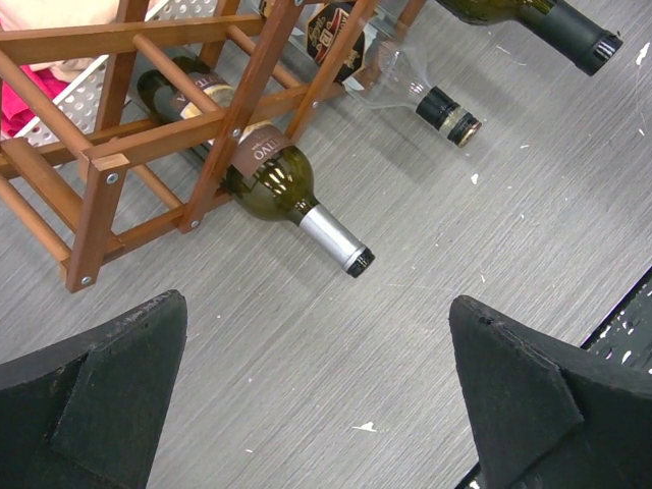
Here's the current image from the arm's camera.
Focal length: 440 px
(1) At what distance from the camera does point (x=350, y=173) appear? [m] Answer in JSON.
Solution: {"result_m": 0.48}
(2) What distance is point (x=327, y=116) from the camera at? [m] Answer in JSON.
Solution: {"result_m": 0.49}
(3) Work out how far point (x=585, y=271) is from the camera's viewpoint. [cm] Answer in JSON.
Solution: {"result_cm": 45}
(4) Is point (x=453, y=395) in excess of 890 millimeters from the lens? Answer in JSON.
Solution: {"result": false}
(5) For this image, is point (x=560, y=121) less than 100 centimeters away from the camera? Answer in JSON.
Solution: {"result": true}
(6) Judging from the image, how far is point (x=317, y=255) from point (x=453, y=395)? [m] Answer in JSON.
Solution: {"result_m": 0.20}
